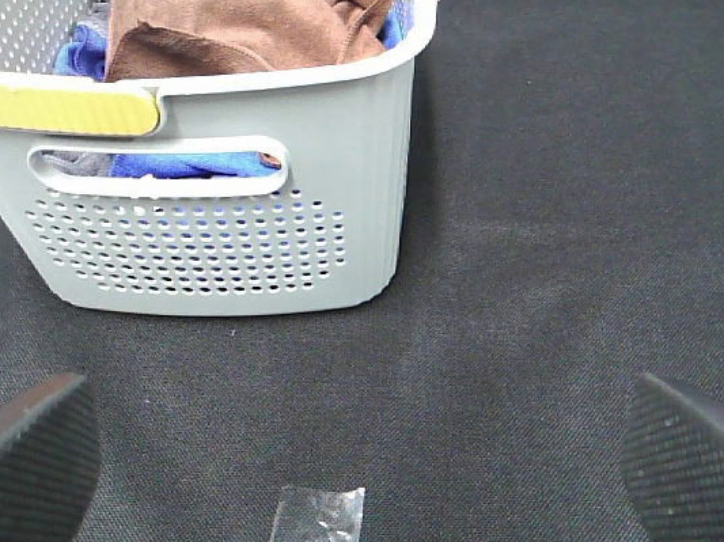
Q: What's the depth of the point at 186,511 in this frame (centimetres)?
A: 35.8
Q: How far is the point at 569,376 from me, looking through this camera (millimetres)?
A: 403
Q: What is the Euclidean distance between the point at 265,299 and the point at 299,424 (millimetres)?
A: 78
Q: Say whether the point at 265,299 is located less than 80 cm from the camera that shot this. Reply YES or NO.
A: YES
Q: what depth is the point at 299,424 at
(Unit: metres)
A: 0.388
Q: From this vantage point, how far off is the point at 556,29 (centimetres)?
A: 62.9
